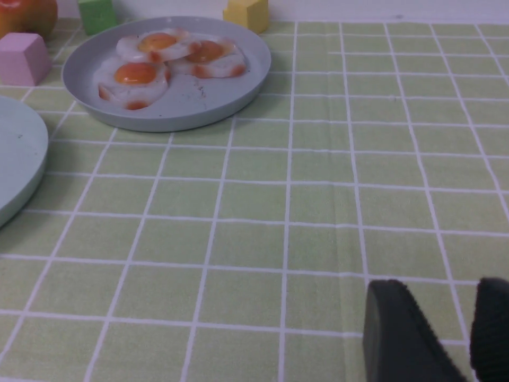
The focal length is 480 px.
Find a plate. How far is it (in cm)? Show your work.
Location: (200, 101)
Opposite edges: (65, 85), (271, 63)
Size in the image = sqrt((271 - 65)^2 + (85 - 63)^2) = 207 px
True size ≈ 18.2 cm
Depth = focal length * true size / size in the image = 480 * 18.2 / 207 = 42.2 cm
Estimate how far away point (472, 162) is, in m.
0.350
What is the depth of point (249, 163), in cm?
35.9
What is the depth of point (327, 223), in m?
0.313
